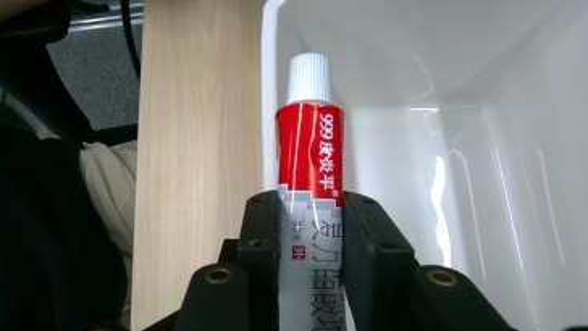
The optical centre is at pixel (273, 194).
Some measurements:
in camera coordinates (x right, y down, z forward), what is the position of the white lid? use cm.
[0.9, -3.3, 9.2]
